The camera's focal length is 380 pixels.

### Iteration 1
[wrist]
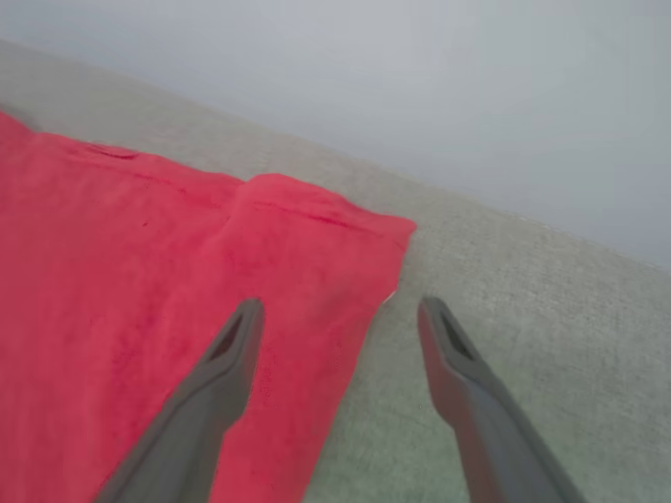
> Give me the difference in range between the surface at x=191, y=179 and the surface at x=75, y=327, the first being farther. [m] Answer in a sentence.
The depth of the surface at x=191, y=179 exceeds that of the surface at x=75, y=327 by 0.058 m.
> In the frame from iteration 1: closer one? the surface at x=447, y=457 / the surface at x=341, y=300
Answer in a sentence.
Checking the surface at x=447, y=457 against the surface at x=341, y=300, the one with less depth is the surface at x=447, y=457.

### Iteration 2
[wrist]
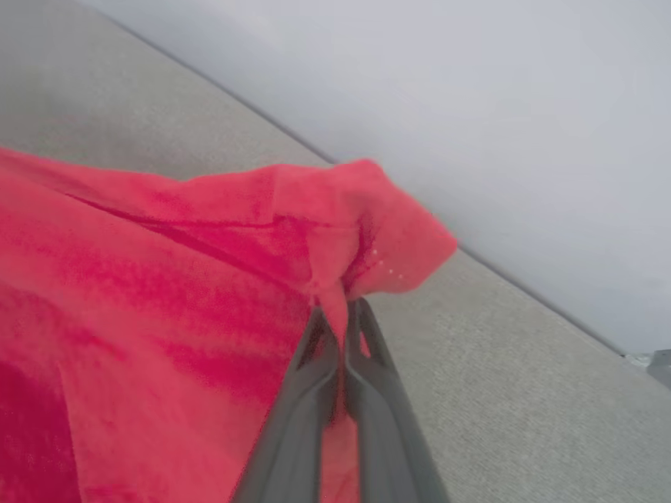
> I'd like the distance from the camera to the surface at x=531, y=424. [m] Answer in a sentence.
Along the camera's viewing axis, the surface at x=531, y=424 is 0.281 m out.
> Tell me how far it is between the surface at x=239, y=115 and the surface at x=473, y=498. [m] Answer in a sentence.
As the crow flies, the surface at x=239, y=115 to the surface at x=473, y=498 is 0.349 m.
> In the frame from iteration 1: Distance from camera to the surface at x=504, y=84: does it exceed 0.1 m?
yes
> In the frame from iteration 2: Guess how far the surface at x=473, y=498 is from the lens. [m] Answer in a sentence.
The surface at x=473, y=498 is at a depth of 0.257 m.
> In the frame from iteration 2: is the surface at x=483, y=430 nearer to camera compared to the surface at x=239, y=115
yes
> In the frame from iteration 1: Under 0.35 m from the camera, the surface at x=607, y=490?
yes
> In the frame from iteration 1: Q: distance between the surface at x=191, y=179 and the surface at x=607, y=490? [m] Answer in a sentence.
The 3D distance between the surface at x=191, y=179 and the surface at x=607, y=490 comes to 0.283 m.
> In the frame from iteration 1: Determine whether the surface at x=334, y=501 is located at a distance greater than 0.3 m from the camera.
no
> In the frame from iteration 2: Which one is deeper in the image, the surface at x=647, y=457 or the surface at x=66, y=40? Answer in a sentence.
Looking at the surface at x=66, y=40 and the surface at x=647, y=457, the one further back is the surface at x=66, y=40.
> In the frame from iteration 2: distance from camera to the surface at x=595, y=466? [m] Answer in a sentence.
The camera sees the surface at x=595, y=466 at a depth of 0.279 m.
